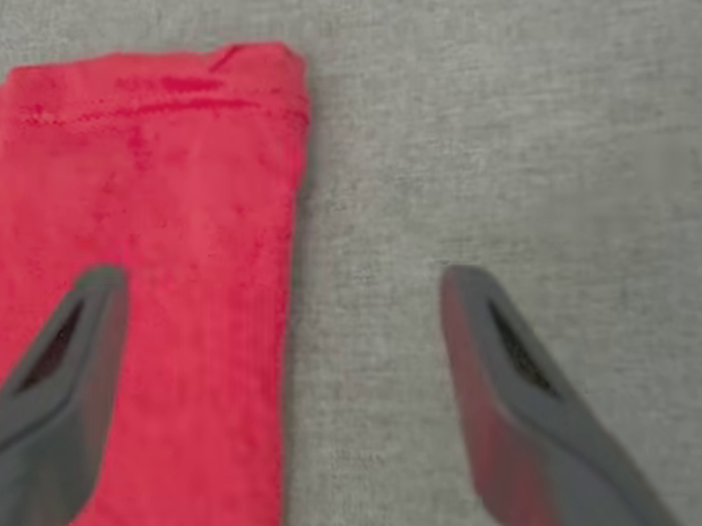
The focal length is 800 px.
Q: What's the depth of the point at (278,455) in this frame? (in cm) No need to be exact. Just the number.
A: 18
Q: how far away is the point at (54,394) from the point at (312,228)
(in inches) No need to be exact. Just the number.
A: 5
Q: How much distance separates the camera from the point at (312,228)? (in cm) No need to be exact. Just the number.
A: 20
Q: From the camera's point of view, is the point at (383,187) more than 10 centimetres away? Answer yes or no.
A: yes
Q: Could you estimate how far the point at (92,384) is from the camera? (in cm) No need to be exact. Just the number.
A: 9
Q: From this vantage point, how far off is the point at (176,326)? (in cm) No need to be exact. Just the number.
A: 20
